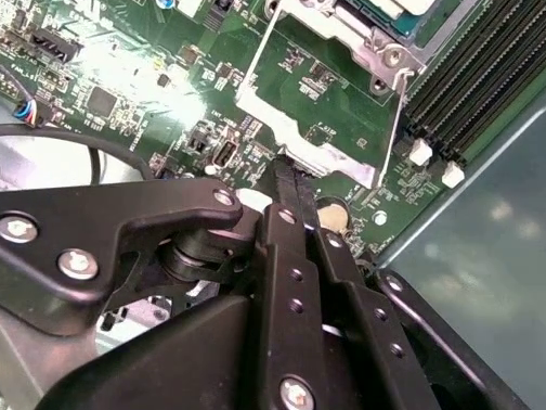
[request] which one closer to camera, pixel 274,146 or pixel 378,251? Reply in plain English.
[reply] Looks like pixel 274,146.
[request] Which has the larger depth value, pixel 139,243 or pixel 371,116? Reply in plain English.
[reply] Farther: pixel 371,116
[request] What's the depth to pixel 291,61 (m)? No need to be exact. Reply in plain English.
[reply] It's roughly 0.19 m from the lens.
[request] Kindly provide the distance between pixel 488,135 and pixel 371,116. Answer in m. No need to be exact. Reply in plain English.
[reply] I get 0.06 m.
[request] depth from camera for pixel 488,135
Answer in m. No need to be exact. Reply in plain English.
[reply] The camera is 0.21 m from pixel 488,135.
